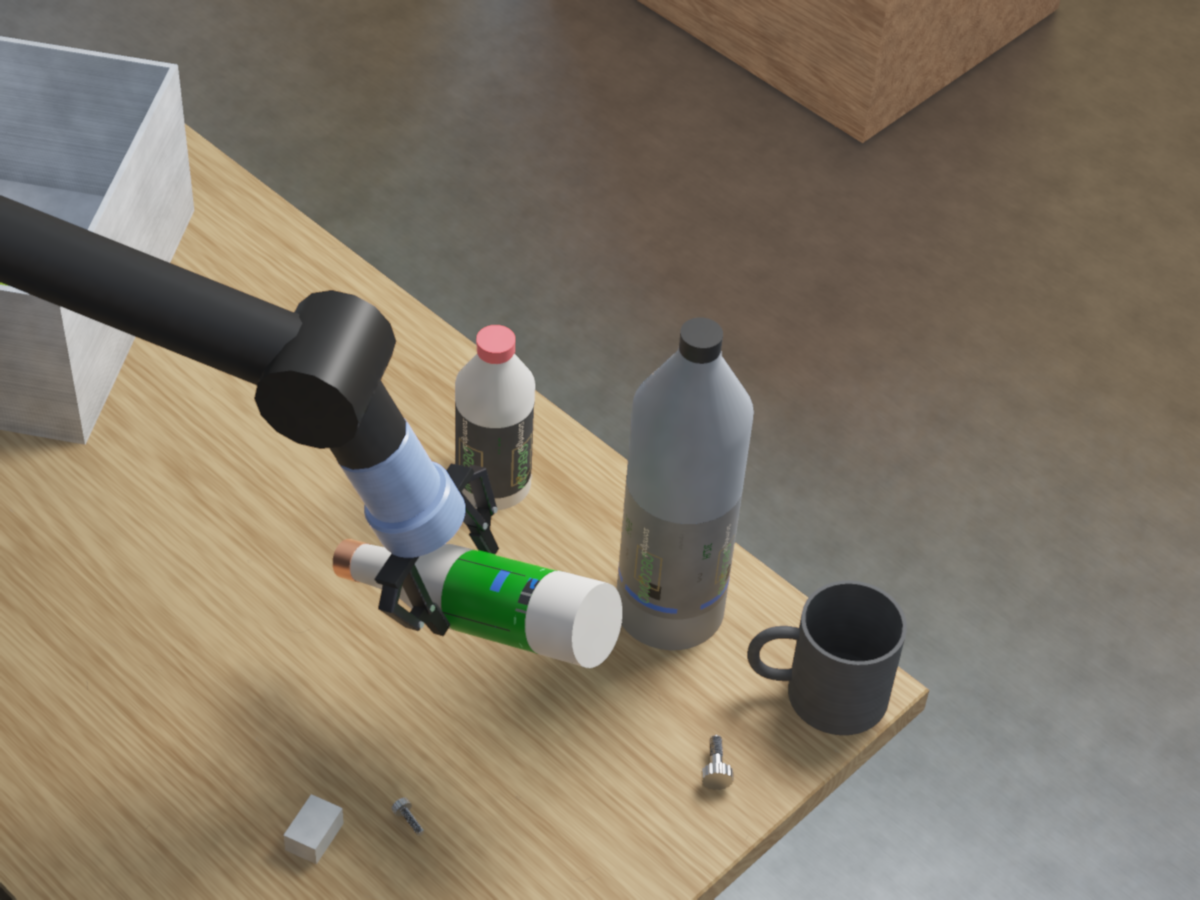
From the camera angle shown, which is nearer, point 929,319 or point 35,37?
point 929,319

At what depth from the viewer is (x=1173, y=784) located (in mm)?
2569

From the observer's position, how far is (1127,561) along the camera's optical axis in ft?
9.143

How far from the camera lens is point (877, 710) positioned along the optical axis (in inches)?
67.74

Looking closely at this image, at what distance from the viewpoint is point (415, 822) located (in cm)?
164.9

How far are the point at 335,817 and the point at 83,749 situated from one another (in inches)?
8.13

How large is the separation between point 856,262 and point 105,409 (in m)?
1.452

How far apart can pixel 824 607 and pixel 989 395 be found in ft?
4.256

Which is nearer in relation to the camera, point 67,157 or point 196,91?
point 67,157

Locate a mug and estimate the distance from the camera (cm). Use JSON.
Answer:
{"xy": [845, 635], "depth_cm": 176.1}

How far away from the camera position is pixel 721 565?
5.642 feet

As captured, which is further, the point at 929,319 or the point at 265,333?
the point at 929,319

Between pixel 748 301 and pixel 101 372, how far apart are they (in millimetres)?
1325

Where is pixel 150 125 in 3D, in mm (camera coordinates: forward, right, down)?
(1917, -382, -276)

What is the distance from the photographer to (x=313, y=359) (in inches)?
55.64

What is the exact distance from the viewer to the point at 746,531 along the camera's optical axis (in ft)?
9.151

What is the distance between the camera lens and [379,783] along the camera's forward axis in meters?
1.681

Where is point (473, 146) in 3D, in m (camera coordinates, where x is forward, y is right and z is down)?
(3.248, -0.182, -0.437)
